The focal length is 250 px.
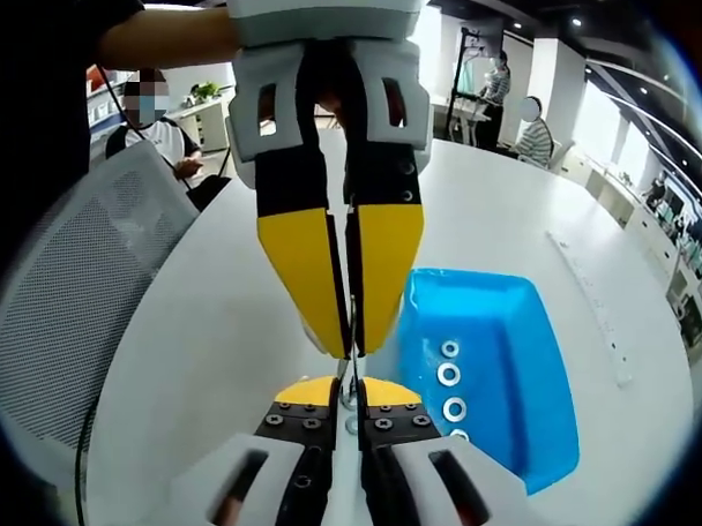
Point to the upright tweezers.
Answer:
(353, 360)

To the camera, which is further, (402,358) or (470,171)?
(470,171)

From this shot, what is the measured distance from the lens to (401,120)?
0.258 ft

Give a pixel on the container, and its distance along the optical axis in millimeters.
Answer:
(522, 335), 165 millimeters

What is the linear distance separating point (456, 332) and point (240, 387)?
18.1cm

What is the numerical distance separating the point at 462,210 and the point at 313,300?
1.121ft

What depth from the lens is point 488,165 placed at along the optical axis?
1.737 feet

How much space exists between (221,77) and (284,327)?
4.414 metres

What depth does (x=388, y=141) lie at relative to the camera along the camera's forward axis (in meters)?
0.073

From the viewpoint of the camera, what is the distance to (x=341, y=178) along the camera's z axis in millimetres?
392

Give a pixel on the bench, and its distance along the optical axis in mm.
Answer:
(199, 335), 178 mm

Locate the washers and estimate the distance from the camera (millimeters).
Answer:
(450,374), 163 millimeters

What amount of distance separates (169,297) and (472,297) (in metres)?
0.294

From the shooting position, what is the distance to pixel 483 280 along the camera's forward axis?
0.174m

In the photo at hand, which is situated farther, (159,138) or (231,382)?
(159,138)

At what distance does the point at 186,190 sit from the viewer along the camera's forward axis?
0.715 metres

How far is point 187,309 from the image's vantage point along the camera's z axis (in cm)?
19.6

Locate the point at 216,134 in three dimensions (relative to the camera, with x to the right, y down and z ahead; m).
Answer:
(-1.803, -1.748, 2.592)

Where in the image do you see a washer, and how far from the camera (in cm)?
(350,423), 13.9 cm

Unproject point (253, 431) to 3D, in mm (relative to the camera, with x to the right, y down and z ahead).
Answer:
(-67, 116, 128)

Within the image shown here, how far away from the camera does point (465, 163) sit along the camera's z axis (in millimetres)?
513

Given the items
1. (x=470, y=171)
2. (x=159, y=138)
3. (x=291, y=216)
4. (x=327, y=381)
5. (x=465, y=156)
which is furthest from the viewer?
(x=159, y=138)
